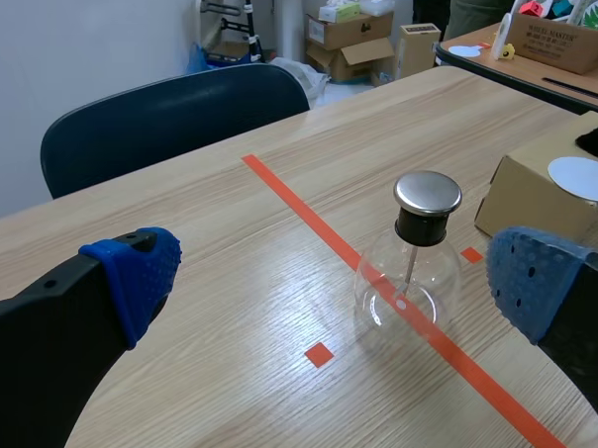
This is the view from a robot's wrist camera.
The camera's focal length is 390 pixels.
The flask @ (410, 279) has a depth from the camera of 0.322 m.
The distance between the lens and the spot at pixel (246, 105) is 0.667 m.
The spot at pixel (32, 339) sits 0.067 m from the camera.
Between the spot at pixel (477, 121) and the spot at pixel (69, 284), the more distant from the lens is the spot at pixel (477, 121).
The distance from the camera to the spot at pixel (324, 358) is 0.357 m.
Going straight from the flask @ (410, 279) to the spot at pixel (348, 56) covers 2.107 m.
